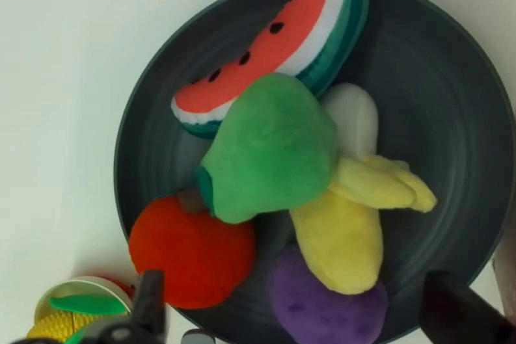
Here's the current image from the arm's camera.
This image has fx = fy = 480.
Prompt: Would someone who claims the dark plate at (x=418, y=63) lies left of the image centre be mistaken?
1. yes 2. no
Response: 1.

Prompt: In a mirror-image copy of this picture, where would the round red toy at (x=184, y=244) be relative to the watermelon toy at (x=302, y=47): left or right?
1. left 2. right
Response: 2.

Prompt: If you average the pixel positions of the round red toy at (x=184, y=244) and the watermelon toy at (x=302, y=47), is the result to the right or left of the round red toy at (x=184, y=244)?
1. right 2. left
Response: 1.

